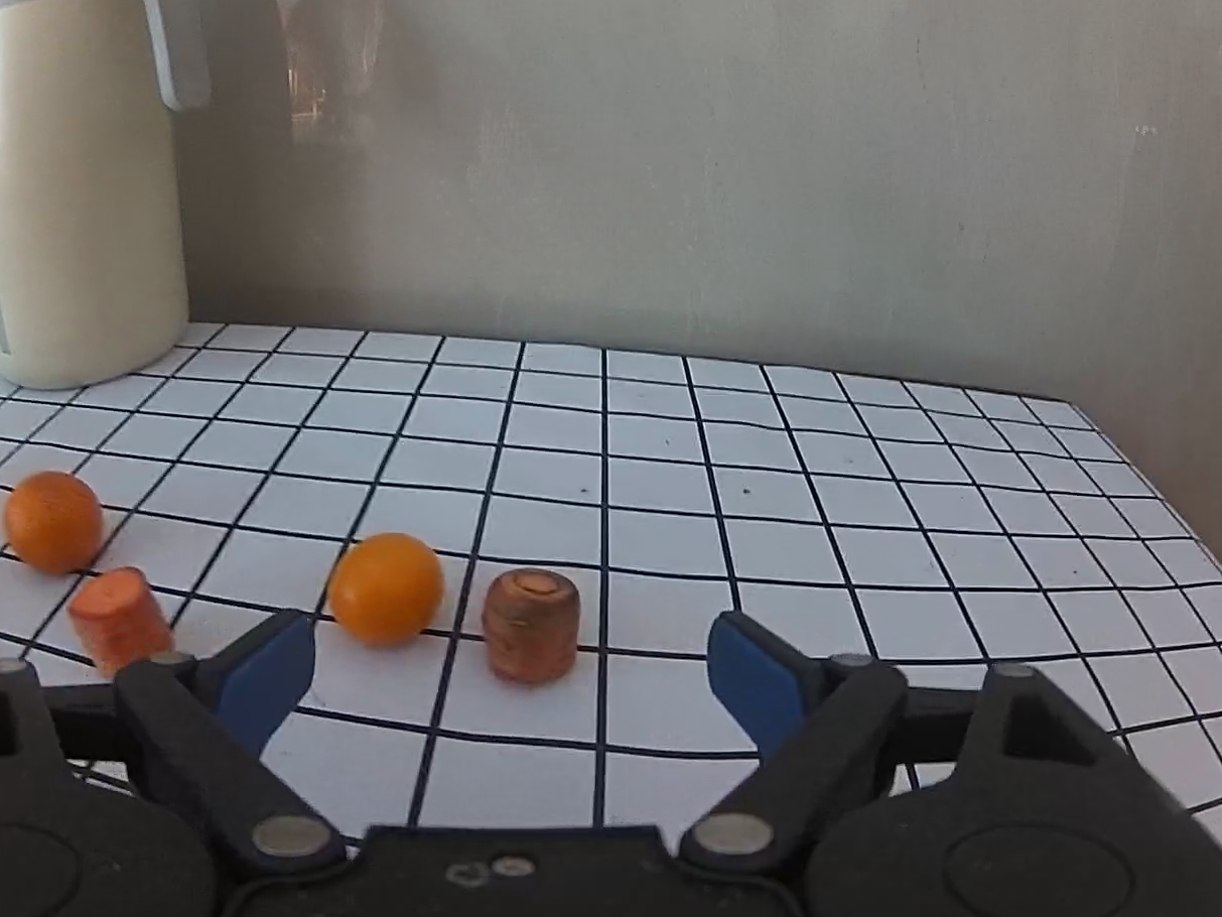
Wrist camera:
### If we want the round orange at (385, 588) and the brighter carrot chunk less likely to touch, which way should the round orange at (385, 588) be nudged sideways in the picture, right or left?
Right

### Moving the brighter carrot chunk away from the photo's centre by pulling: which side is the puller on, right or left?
Left

